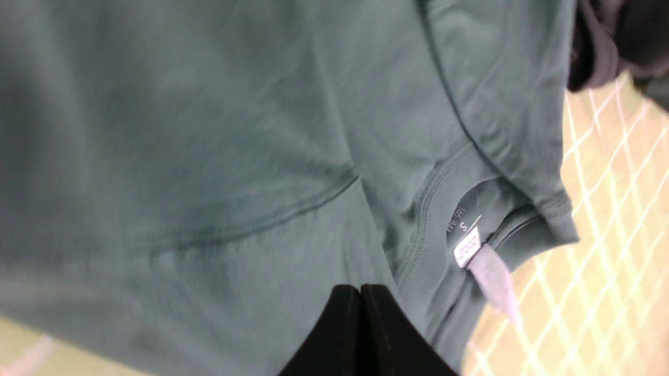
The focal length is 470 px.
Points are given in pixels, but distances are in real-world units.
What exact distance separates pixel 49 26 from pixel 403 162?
0.145 m

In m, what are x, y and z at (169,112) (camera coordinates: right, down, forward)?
(-0.057, -0.027, 0.153)

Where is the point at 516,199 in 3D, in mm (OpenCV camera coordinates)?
(101, 2, 279)

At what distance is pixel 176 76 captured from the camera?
0.153 meters

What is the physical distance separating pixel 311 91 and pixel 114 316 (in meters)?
0.105

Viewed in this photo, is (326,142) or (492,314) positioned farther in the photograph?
(492,314)

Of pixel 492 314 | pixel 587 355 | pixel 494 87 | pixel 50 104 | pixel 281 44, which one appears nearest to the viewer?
pixel 50 104

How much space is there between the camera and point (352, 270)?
0.219 m

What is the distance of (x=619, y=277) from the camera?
1.451 feet

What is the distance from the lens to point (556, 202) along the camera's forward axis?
0.265 meters

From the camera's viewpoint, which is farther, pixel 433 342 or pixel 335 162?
pixel 433 342

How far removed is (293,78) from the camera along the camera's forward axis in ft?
0.588

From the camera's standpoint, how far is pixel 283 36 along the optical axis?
175 mm

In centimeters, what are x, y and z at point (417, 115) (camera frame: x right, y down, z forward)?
(3.5, -3.9, 22.5)

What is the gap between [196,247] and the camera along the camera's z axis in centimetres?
16.7

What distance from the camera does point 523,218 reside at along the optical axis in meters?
0.284

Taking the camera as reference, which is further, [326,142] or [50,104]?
[326,142]

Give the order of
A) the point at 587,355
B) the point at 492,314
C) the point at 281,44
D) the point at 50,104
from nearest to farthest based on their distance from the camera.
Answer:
the point at 50,104
the point at 281,44
the point at 492,314
the point at 587,355

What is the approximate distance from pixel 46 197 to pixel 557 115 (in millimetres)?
257

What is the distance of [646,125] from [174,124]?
1.461 feet

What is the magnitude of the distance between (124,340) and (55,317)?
0.075ft

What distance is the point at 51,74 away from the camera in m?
0.132

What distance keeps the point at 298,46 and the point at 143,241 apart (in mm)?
90
